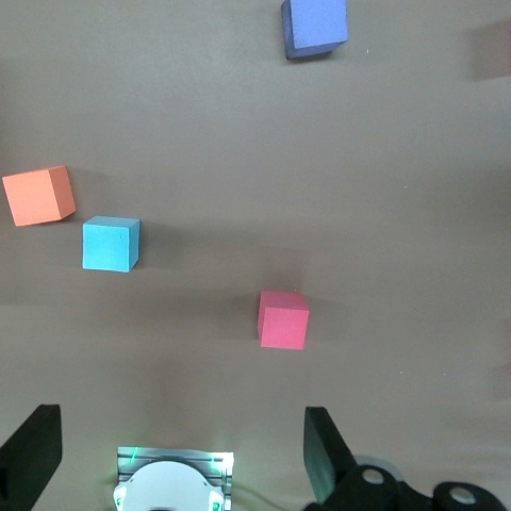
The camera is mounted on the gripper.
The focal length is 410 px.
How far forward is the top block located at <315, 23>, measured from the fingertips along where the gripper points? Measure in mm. Around 306 mm
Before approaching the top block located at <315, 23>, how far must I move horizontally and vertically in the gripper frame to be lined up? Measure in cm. Right by 12.3 cm, up by 29.2 cm
